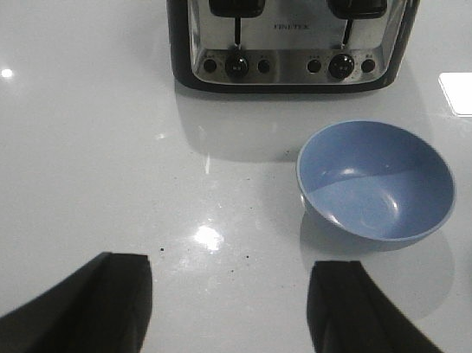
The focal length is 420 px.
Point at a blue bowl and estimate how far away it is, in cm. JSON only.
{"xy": [374, 182], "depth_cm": 42.6}
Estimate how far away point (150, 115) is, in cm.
49.2
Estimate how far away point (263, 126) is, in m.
0.48
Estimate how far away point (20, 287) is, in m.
0.36
